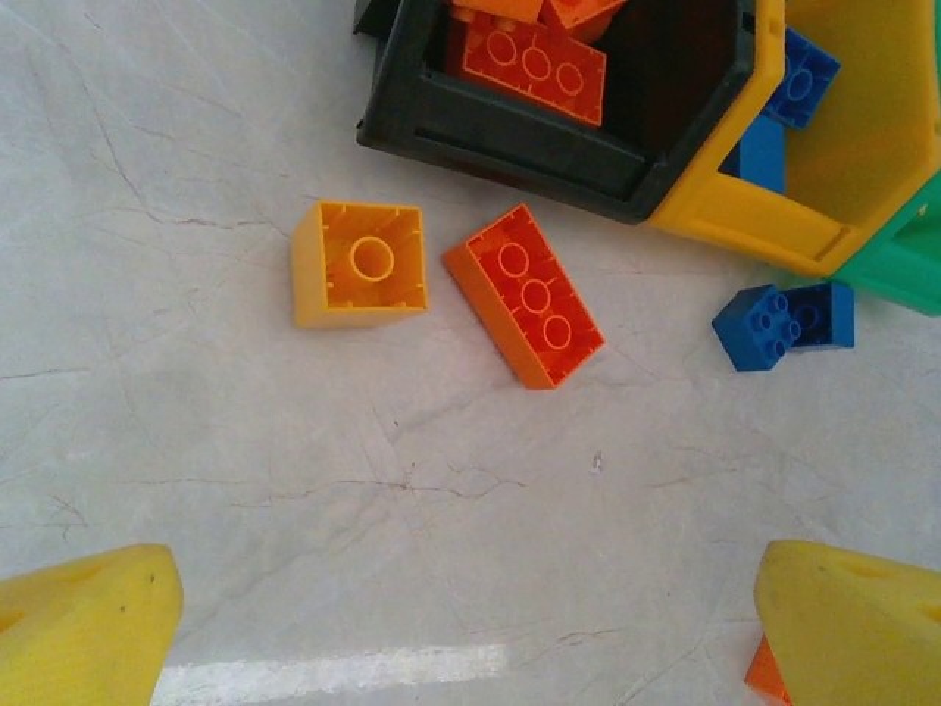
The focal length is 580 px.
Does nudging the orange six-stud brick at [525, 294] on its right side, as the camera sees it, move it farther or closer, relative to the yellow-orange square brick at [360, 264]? closer
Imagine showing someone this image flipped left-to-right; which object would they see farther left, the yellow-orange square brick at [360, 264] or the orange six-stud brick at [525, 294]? the orange six-stud brick
